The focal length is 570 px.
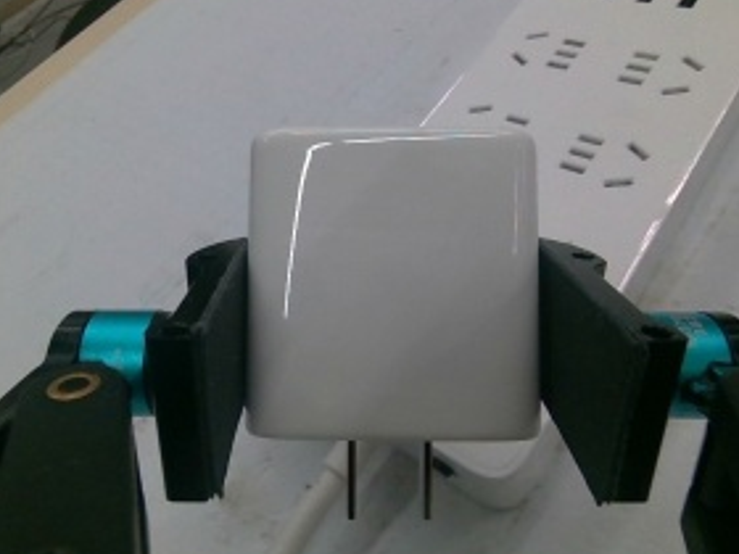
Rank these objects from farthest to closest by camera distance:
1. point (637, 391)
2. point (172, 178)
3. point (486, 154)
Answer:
point (172, 178) > point (486, 154) > point (637, 391)

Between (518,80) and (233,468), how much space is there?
0.165m

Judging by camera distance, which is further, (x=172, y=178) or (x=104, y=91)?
(x=104, y=91)

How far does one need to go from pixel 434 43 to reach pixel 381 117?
0.174ft

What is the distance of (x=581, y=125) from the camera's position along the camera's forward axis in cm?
18.7

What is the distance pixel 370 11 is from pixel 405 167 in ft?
0.796

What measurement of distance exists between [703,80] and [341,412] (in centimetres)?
16.5

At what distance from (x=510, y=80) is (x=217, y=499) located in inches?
6.83

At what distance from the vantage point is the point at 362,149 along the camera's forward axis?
9.8cm

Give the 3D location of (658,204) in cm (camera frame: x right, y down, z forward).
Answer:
(8.1, -2.0, 16.4)

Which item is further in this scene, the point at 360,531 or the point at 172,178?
the point at 172,178

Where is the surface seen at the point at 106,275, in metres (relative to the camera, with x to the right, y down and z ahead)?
(-0.115, -0.001, 0.244)

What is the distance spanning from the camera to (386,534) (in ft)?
0.526

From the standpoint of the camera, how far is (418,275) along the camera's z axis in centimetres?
9.7

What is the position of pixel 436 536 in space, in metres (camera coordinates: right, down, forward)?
(0.018, 0.071, 0.157)

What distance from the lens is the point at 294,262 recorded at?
0.097 m

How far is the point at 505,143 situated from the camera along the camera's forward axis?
0.098 metres

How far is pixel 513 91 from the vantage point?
7.99 inches

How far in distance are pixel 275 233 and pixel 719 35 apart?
0.587 ft

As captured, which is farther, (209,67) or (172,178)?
(209,67)

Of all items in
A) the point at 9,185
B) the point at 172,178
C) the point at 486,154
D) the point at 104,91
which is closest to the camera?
the point at 486,154

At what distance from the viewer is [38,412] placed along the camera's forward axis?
6.2 centimetres

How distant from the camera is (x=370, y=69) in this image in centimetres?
27.8
